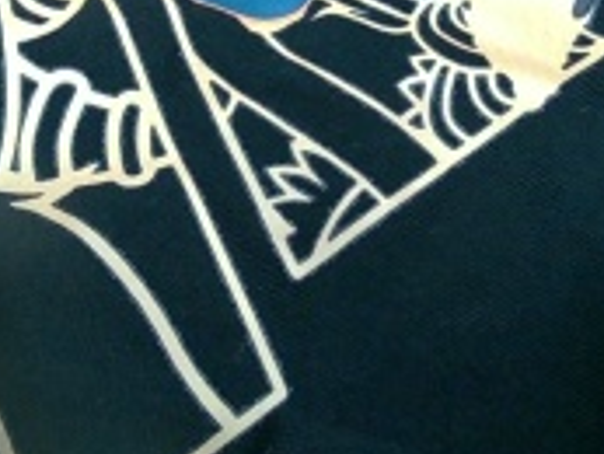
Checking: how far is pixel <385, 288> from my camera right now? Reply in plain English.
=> Relative to the camera, pixel <385, 288> sits at a depth of 8.9 cm.
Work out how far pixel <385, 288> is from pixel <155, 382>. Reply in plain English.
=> The distance from pixel <385, 288> to pixel <155, 382> is 2.8 cm.
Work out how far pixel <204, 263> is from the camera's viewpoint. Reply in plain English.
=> From where the picture was taken, pixel <204, 263> is about 8.8 cm away.
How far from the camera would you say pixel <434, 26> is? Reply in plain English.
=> Judging by eye, pixel <434, 26> is 10.3 cm from the camera.
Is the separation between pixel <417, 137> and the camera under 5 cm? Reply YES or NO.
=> NO.
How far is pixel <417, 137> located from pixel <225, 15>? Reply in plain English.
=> The straight-line distance between pixel <417, 137> and pixel <225, 15> is 3.1 cm.
